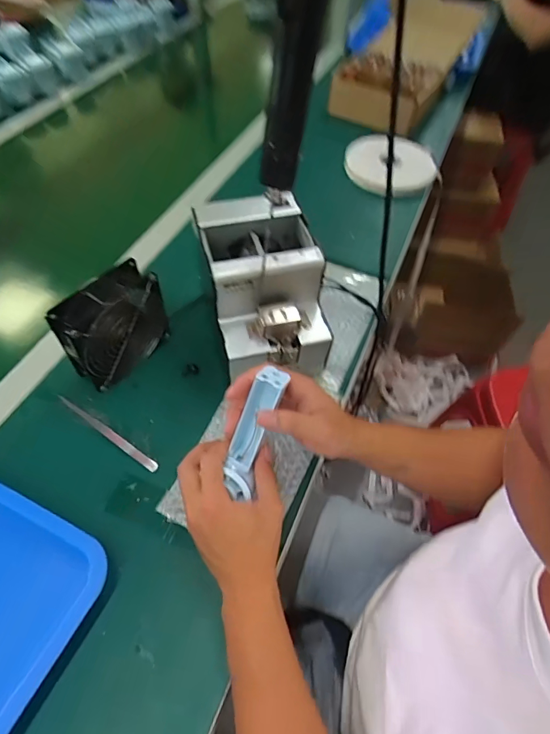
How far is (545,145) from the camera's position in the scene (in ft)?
4.982

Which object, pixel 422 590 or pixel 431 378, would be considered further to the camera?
pixel 431 378

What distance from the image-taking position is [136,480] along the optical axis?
0.455 meters

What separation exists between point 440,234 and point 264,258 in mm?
1310

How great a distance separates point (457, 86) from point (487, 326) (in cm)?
69.8

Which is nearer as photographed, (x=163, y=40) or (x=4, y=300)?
(x=163, y=40)

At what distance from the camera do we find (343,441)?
39.6 cm

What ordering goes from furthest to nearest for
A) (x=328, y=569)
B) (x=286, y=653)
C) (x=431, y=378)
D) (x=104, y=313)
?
(x=431, y=378) → (x=328, y=569) → (x=104, y=313) → (x=286, y=653)

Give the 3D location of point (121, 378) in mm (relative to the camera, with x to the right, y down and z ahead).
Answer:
(-190, 14, 522)

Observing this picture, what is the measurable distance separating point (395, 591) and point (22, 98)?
1.171m

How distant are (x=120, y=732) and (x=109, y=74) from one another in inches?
55.02

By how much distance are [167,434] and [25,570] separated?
250 millimetres

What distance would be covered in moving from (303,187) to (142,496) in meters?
0.577

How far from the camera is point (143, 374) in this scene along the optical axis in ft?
1.765

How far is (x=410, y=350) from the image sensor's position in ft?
4.517

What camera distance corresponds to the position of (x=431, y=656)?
0.887 ft

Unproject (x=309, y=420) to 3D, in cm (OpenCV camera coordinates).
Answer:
(3.1, 4.8, 37.8)

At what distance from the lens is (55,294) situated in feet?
6.165

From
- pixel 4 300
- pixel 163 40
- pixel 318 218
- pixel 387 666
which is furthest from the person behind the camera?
pixel 4 300

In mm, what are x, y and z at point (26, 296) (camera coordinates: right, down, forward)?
(-1053, -300, 1798)

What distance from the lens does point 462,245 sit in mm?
1670

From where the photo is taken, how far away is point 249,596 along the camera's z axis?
1.209ft

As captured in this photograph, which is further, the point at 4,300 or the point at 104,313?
the point at 4,300
